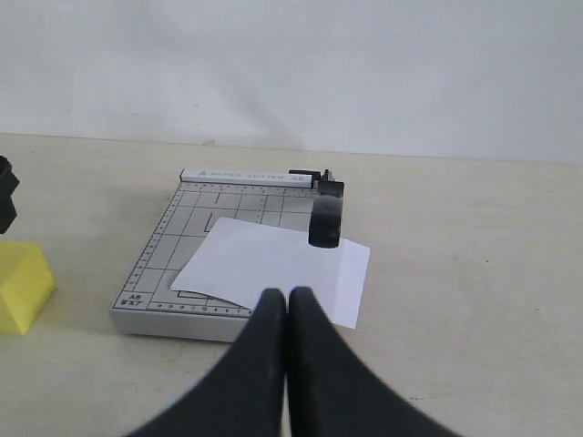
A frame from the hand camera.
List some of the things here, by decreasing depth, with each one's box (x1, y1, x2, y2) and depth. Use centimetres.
white paper sheet: [171, 218, 370, 328]; 44.8 cm
yellow block: [0, 242, 56, 335]; 42.4 cm
gray paper cutter: [110, 169, 318, 342]; 40.6 cm

